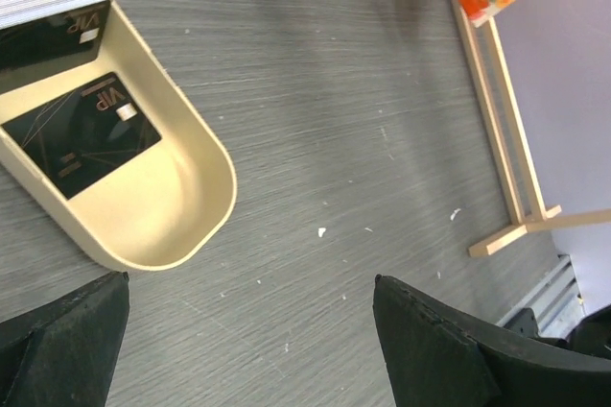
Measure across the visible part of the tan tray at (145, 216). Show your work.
Physical size: about 10.7 cm
Opposite edges: (5, 167), (141, 38)
Size in pixels = sqrt((141 - 5)^2 + (167 - 38)^2) = 187 px
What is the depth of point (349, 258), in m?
0.386
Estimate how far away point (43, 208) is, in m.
0.240
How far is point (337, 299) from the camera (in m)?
0.369
